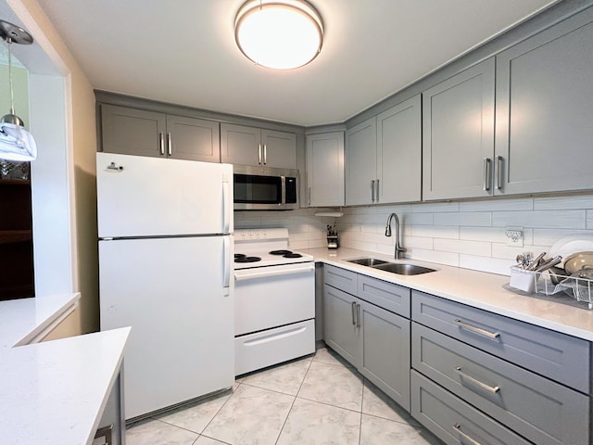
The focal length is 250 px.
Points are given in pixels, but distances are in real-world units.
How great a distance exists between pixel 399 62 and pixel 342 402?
225cm

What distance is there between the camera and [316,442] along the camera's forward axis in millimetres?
1439

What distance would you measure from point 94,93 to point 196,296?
65.5 inches

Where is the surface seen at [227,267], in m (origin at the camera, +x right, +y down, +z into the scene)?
(-0.48, 0.31, 1.75)

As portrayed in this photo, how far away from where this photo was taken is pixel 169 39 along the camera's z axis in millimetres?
1331

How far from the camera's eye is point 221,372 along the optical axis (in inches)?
70.4

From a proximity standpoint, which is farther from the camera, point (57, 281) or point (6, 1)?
point (57, 281)

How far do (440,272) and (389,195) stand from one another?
27.0 inches

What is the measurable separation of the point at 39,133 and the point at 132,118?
78 centimetres

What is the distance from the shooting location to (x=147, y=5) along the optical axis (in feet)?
3.65

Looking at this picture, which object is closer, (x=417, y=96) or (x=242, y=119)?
(x=417, y=96)

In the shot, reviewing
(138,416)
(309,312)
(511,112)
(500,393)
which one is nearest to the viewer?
(500,393)

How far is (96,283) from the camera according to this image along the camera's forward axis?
1.79 m

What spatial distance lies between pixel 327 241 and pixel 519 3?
2.30 metres

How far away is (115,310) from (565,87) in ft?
8.34

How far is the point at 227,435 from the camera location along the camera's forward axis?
4.89 feet

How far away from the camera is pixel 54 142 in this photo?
1313mm

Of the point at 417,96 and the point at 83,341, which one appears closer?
the point at 83,341

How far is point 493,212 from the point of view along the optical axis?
1677mm

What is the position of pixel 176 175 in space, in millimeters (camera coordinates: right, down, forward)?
(-766, -299, 1622)

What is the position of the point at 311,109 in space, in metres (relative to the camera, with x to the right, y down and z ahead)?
(0.14, -1.00, 2.26)

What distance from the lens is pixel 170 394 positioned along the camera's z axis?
5.37 ft

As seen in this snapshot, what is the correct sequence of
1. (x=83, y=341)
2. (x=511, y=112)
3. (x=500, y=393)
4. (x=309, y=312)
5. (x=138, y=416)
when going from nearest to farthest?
(x=83, y=341) < (x=500, y=393) < (x=511, y=112) < (x=138, y=416) < (x=309, y=312)
